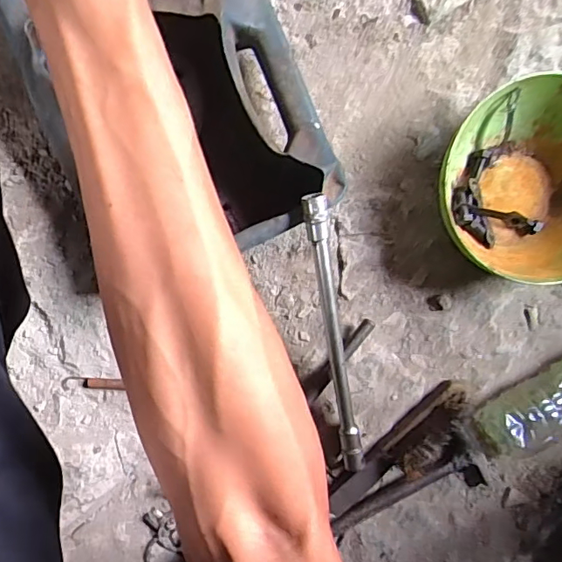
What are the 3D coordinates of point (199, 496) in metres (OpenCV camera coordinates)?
(-0.037, 0.098, 0.210)

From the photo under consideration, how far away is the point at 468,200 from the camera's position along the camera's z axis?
564 millimetres

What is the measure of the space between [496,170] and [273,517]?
47.9 cm

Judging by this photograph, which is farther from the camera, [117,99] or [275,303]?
[275,303]

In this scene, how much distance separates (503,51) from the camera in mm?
579

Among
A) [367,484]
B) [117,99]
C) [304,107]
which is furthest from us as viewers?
[367,484]

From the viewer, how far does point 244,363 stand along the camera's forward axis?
20.8 cm

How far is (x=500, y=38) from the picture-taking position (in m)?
0.580

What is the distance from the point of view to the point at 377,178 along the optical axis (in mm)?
570

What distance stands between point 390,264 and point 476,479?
0.263 m

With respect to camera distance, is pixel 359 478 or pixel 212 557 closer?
pixel 212 557

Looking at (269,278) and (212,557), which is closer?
(212,557)

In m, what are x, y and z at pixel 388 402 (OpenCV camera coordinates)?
(0.118, 0.139, 0.558)

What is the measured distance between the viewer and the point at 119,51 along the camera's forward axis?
193 mm

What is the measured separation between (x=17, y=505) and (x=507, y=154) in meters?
0.565

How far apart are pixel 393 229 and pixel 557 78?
0.189 m

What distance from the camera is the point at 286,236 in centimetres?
55.4

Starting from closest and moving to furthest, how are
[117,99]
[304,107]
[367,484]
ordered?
[117,99], [304,107], [367,484]

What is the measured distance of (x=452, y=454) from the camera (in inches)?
21.95

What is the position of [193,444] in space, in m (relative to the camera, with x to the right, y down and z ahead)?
(-0.039, 0.073, 0.210)

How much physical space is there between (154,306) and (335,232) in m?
0.373

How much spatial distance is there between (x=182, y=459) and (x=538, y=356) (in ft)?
1.659

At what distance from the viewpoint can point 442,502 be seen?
567 millimetres
